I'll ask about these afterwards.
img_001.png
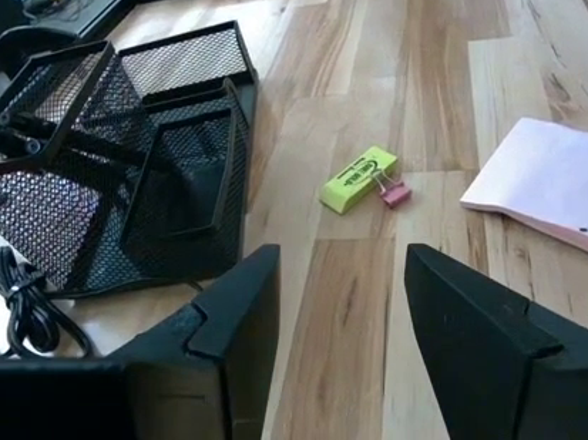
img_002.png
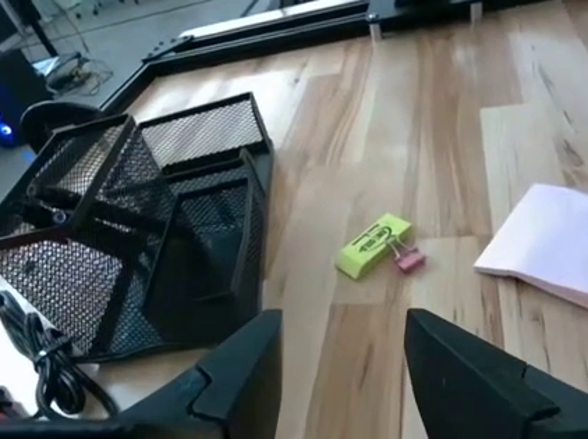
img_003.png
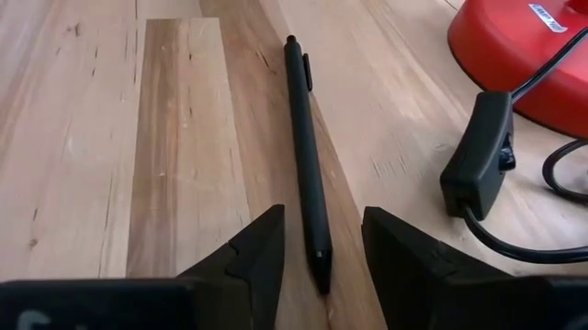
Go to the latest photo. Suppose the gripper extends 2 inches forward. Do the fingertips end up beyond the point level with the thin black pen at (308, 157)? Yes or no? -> yes
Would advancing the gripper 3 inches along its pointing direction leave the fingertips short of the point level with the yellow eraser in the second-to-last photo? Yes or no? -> yes
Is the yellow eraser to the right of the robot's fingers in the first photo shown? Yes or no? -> yes
